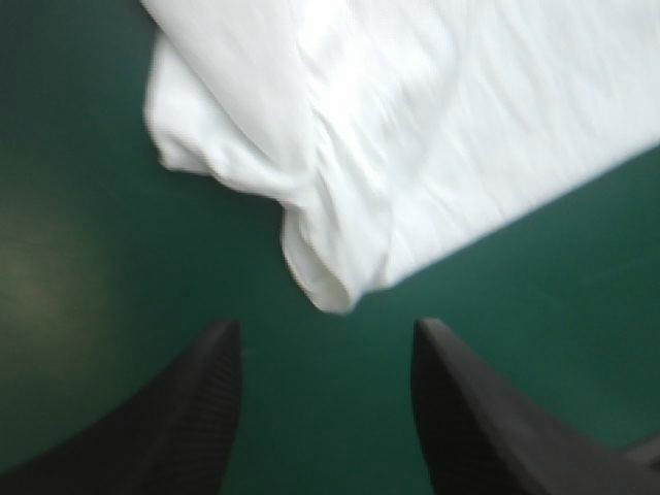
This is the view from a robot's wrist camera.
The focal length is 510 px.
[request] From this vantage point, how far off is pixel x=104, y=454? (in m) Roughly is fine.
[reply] around 0.07 m
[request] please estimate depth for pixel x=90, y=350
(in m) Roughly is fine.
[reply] around 0.22 m
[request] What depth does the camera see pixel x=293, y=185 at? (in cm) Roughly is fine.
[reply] around 20 cm
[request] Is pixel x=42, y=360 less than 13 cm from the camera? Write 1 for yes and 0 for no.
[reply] 0
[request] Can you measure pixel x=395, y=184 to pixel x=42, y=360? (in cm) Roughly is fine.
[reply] around 17 cm
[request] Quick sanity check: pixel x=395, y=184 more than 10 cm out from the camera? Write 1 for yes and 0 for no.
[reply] 1
